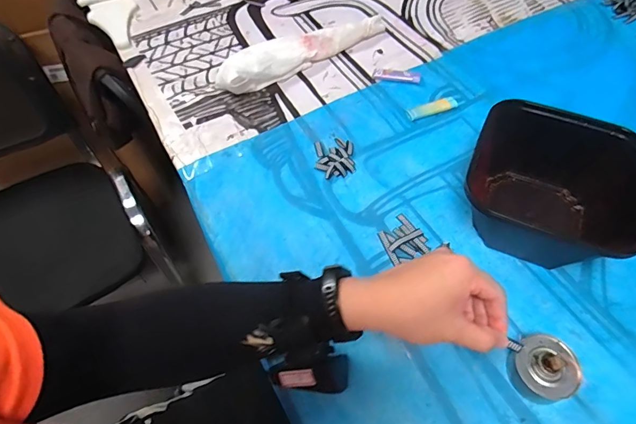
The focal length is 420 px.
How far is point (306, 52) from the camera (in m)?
0.701
